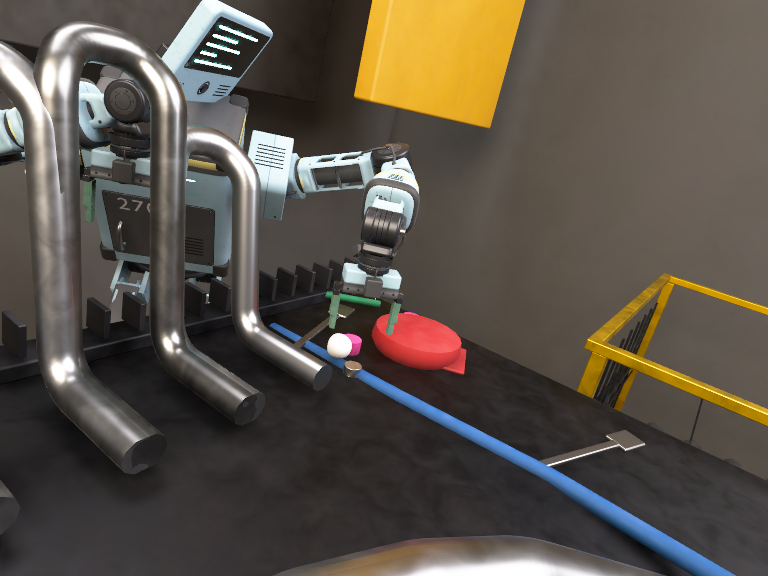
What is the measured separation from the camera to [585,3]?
2.501 metres

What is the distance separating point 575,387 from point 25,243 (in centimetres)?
253.3

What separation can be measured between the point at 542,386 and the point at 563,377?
1763mm

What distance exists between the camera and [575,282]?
2.720 m

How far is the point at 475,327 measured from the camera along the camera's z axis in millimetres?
3086

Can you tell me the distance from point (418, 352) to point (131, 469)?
60.9 centimetres

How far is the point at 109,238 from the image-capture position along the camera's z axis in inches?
55.79

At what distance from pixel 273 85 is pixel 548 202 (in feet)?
4.902

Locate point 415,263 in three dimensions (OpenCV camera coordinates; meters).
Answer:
(0.193, -0.150, 3.257)

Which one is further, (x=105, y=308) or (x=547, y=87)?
(x=547, y=87)

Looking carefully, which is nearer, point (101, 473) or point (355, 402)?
point (101, 473)

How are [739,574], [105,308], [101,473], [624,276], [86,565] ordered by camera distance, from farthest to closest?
[624,276] > [105,308] > [739,574] > [101,473] > [86,565]

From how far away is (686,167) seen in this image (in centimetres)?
236.5

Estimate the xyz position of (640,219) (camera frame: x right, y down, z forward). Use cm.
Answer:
(121.0, -32.3, 250.3)

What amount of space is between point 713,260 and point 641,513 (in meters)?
1.911

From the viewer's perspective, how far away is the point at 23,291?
1.846 metres

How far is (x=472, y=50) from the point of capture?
6.949ft

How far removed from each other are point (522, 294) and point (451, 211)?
2.051 feet

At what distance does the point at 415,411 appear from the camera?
0.976m

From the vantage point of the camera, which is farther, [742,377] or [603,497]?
[742,377]

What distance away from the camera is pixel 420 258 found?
10.601ft

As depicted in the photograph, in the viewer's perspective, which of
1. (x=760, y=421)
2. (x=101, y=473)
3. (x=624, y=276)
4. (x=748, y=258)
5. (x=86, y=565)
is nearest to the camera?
(x=86, y=565)

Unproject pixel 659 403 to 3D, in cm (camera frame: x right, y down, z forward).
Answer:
(133.8, 56.1, 257.5)
